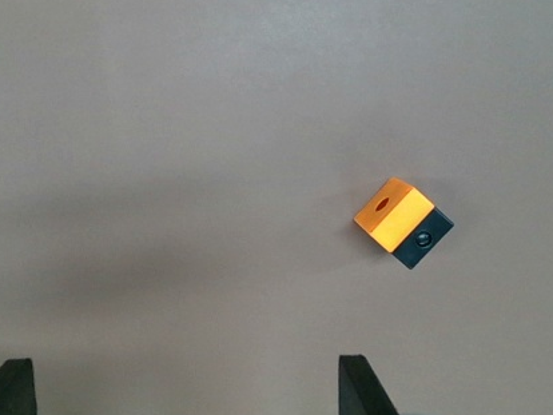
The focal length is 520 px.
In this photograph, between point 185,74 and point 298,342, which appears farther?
point 298,342

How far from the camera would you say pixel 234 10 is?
0.588 meters

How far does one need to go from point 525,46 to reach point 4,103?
0.627 meters

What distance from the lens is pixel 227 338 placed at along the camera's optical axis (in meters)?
0.680

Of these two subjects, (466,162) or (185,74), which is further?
(466,162)

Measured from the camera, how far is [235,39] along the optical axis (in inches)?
23.46

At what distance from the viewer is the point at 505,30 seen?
62.8 centimetres

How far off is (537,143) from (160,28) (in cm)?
47.8

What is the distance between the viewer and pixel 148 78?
0.595 metres

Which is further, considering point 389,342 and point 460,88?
point 389,342

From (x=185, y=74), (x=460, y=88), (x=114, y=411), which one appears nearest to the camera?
(x=185, y=74)

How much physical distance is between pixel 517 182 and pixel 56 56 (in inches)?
22.95

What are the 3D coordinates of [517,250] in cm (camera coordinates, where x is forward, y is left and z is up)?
(69.3, -30.3, -5.3)

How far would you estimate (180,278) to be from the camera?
0.655m

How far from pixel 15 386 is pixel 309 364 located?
597 millimetres

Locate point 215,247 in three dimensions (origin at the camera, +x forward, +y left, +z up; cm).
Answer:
(65.1, 7.7, -5.0)

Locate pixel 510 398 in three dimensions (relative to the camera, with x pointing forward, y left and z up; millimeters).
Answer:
(740, -310, -254)

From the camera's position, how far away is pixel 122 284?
25.51 inches

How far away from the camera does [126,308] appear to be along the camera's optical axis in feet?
2.152

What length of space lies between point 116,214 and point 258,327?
233mm

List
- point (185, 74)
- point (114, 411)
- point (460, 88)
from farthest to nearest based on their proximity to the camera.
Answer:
1. point (114, 411)
2. point (460, 88)
3. point (185, 74)

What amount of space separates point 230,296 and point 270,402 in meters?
0.158

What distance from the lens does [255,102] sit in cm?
61.5
